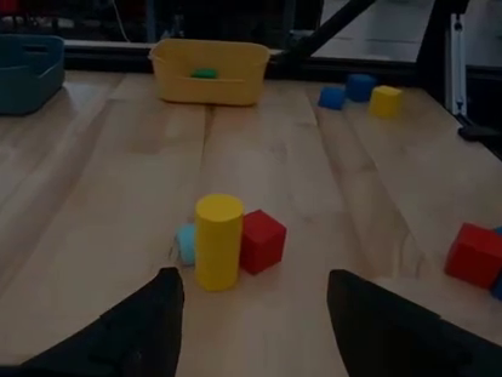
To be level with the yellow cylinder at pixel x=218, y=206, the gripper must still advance 13 cm.
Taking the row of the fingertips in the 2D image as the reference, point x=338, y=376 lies below it.
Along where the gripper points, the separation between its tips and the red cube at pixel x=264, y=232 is 15 cm.
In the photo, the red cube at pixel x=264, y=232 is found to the right of the gripper.
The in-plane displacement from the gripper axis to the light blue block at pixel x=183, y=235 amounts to 4 cm left and 5 cm down.
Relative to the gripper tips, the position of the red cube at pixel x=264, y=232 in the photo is higher.
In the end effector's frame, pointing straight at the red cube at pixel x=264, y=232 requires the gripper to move down.
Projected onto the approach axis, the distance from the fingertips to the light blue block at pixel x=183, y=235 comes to 16 cm.
